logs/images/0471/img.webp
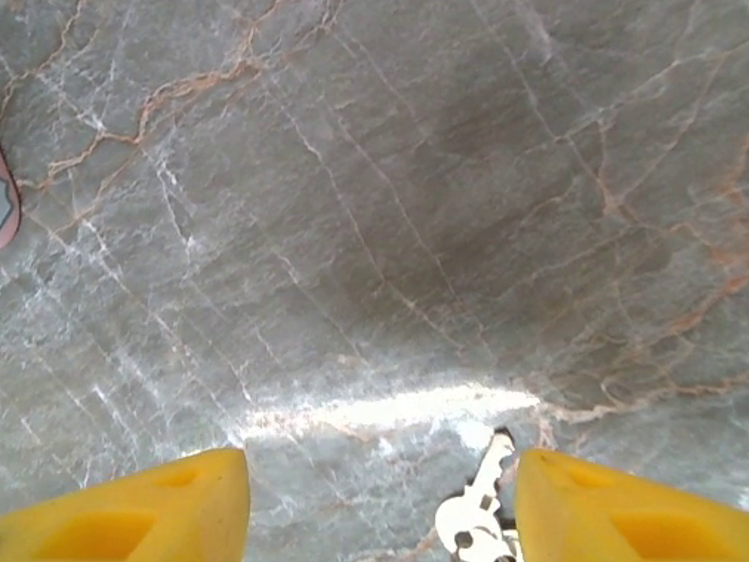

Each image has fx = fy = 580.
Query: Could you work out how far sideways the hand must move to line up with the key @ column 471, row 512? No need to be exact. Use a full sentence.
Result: For the fingers to line up with the key @ column 471, row 512, the hand should shift 2cm to the right.
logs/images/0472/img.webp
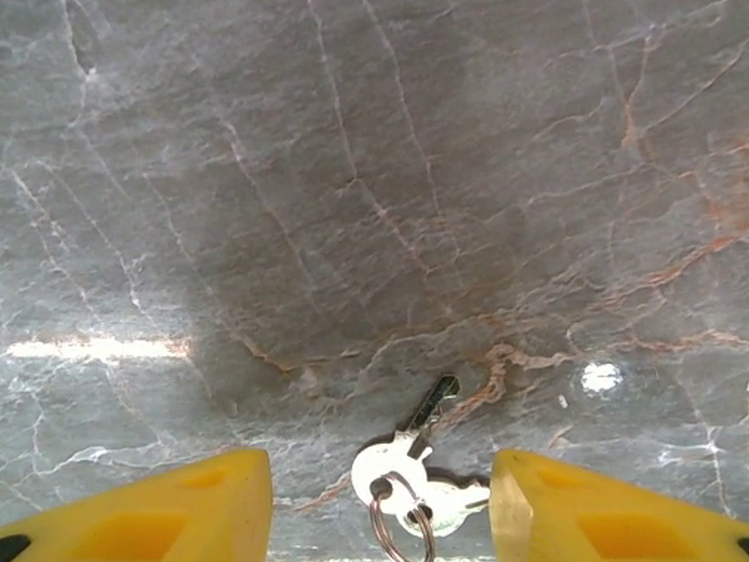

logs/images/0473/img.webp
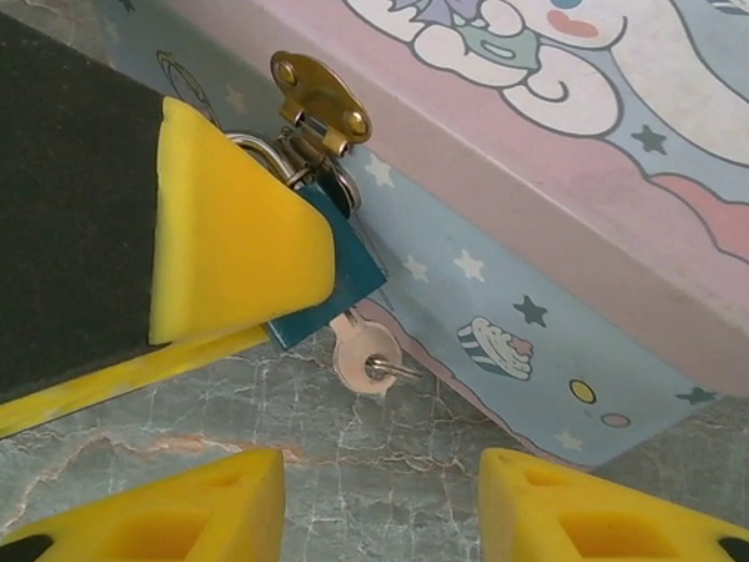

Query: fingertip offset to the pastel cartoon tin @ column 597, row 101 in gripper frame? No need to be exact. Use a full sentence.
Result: The three-part move needed to put the fingertips on the pastel cartoon tin @ column 597, row 101 is 3cm to the right, 5cm up and 2cm forward.
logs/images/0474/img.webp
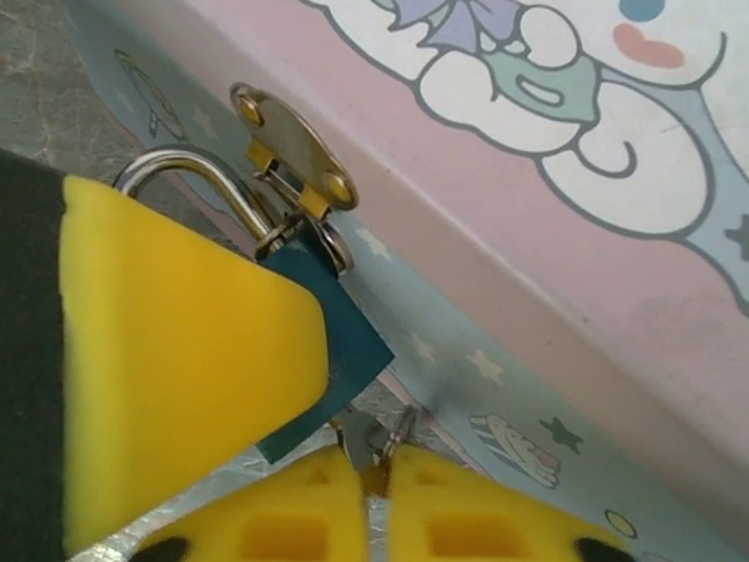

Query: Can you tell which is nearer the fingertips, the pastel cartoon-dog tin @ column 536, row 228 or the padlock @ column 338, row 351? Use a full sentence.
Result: Of the pastel cartoon-dog tin @ column 536, row 228 and the padlock @ column 338, row 351, the manipulator's fingertips sit nearer to the padlock.
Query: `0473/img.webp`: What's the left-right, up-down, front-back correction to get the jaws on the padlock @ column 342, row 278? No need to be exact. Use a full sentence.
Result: In the tool frame, the padlock @ column 342, row 278 is offset from the fingertips by 1cm to the left, 2cm up and 3cm forward.
